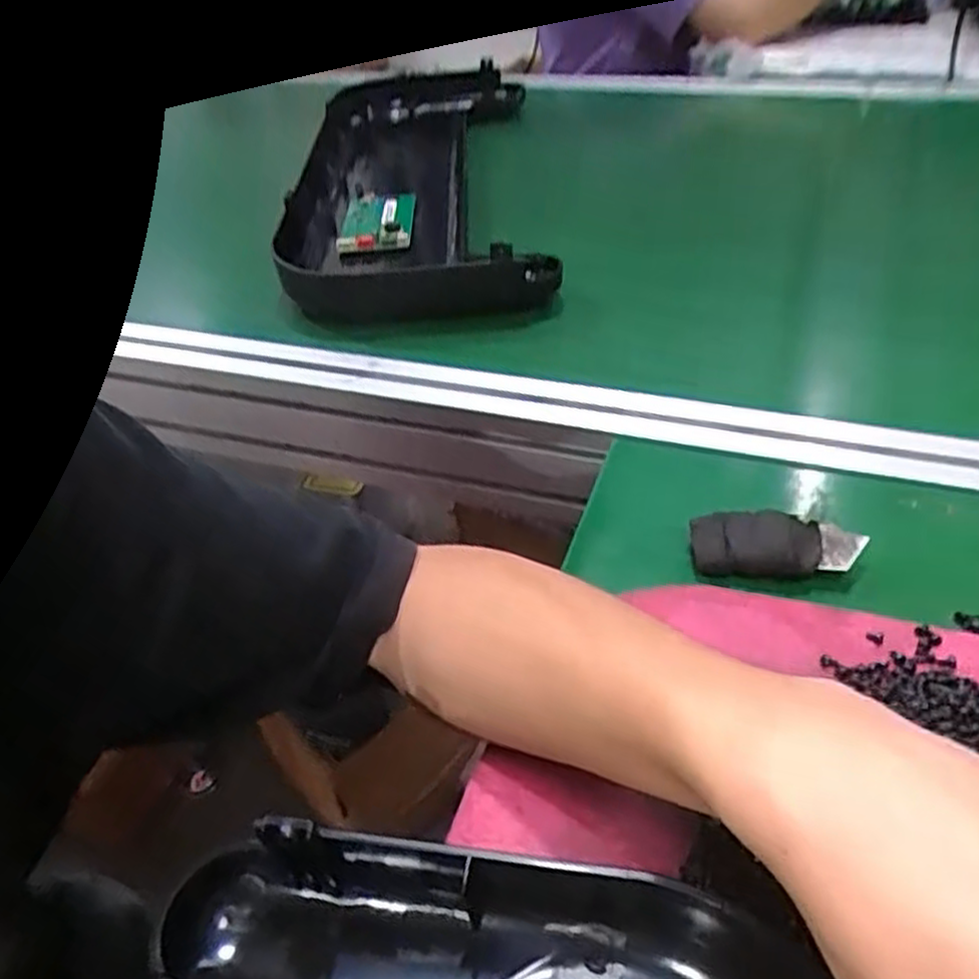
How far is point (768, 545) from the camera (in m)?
0.343
